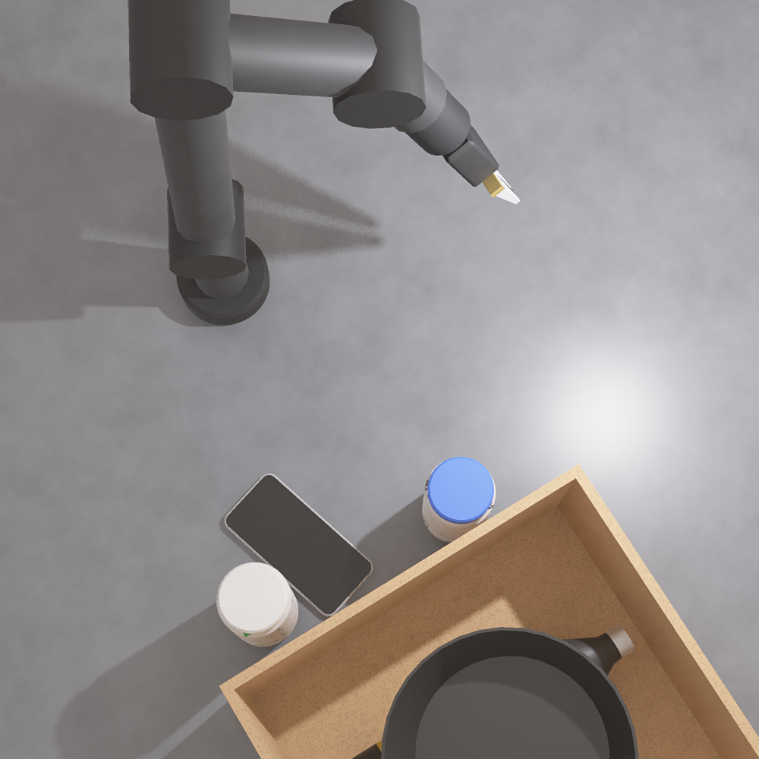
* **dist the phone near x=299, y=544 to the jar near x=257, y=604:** 0.5 feet.
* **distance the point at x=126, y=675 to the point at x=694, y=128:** 2.9 feet.
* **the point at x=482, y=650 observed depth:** 4.8 feet.
